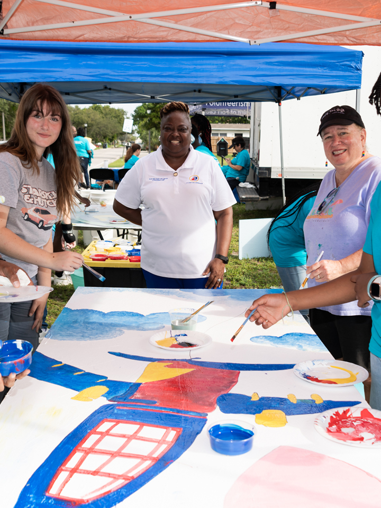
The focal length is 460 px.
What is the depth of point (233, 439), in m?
1.216
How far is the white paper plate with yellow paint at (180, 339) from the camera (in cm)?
193.8
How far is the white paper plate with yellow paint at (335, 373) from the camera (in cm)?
163.3
